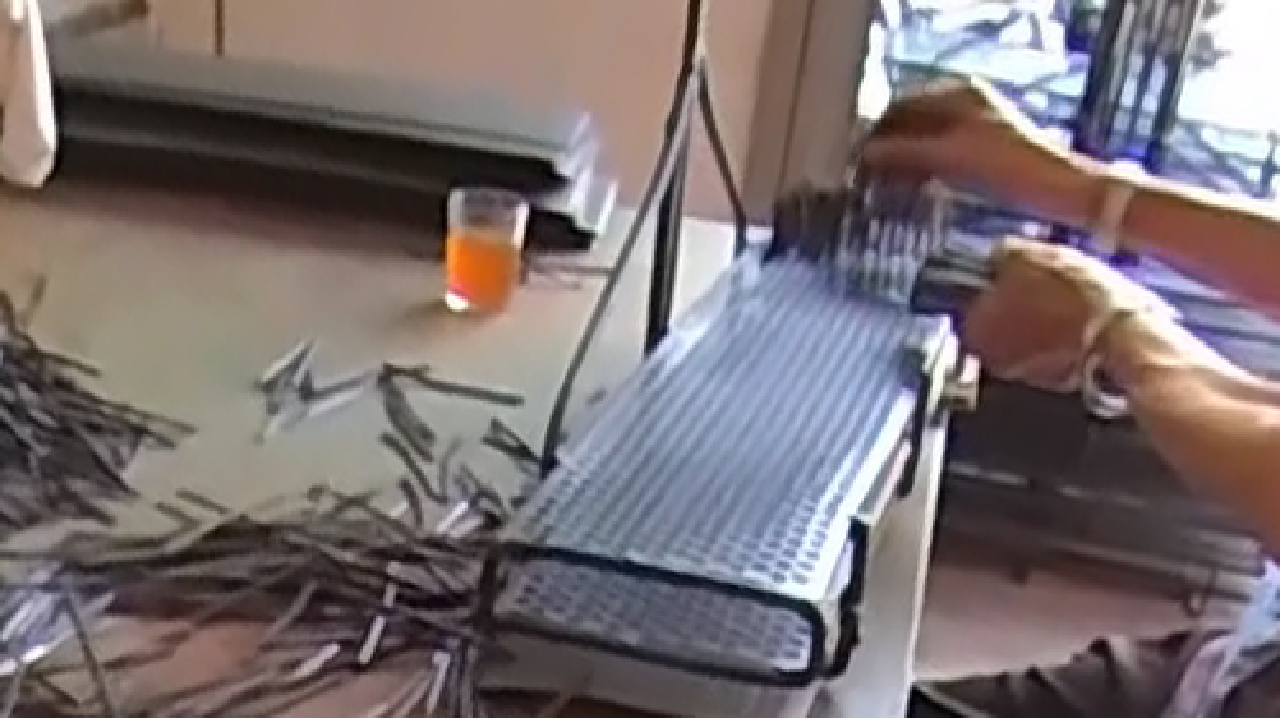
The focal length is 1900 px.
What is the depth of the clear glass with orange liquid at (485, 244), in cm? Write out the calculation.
Edges: (489, 188), (481, 315)
True span ≈ 9.0 cm
Span in the image = √((489 − 481)² + (315 − 188)²) = 127 px
Depth = focal length × true span / span in the image = 1900 × 9.0 / 127 = 134.6 cm
